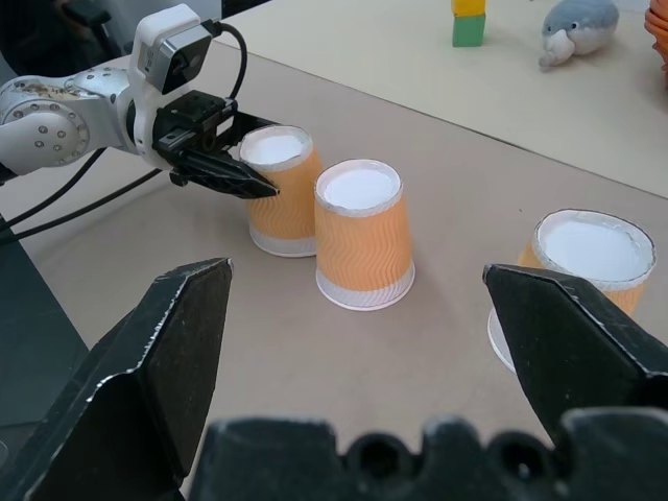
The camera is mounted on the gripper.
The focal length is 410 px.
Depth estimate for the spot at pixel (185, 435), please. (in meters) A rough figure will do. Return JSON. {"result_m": 0.07}
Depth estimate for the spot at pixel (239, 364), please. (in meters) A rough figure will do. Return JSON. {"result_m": 0.27}
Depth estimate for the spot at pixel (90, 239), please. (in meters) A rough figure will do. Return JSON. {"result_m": 0.37}
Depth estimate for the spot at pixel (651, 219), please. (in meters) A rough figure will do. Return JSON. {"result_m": 0.32}
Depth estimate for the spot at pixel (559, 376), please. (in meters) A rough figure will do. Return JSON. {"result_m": 0.07}
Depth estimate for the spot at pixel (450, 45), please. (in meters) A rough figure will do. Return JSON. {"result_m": 0.58}
